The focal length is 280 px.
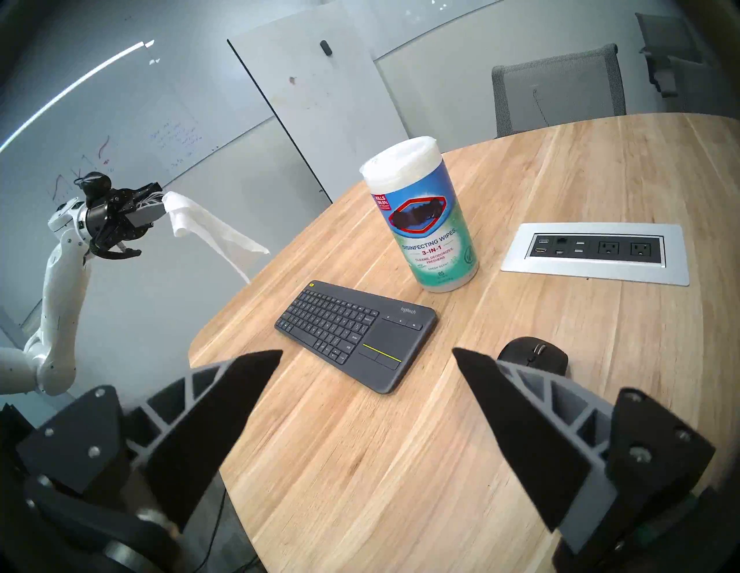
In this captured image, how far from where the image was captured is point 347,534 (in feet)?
0.804

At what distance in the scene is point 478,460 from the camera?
0.248 meters

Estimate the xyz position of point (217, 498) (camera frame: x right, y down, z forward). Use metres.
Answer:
(-0.754, 1.115, 1.217)

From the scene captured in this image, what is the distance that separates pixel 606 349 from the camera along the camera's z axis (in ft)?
0.846

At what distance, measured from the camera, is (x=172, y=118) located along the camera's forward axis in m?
1.631

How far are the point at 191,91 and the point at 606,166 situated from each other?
7.608 feet

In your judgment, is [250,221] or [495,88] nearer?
[495,88]

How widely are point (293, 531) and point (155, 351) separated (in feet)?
6.585

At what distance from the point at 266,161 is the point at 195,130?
1.816 feet

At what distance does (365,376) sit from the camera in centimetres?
37.7

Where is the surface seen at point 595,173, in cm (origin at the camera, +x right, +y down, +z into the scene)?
(44.1, -20.3, 47.1)

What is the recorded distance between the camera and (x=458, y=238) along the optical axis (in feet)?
1.277

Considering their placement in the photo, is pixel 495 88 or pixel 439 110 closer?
pixel 495 88

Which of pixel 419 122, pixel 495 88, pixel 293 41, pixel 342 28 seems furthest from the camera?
pixel 419 122

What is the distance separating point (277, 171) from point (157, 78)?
1.064m

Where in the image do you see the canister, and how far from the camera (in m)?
(424, 216), 0.361 m

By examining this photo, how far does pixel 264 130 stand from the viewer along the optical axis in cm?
208.9

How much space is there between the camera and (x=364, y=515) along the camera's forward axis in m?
0.254
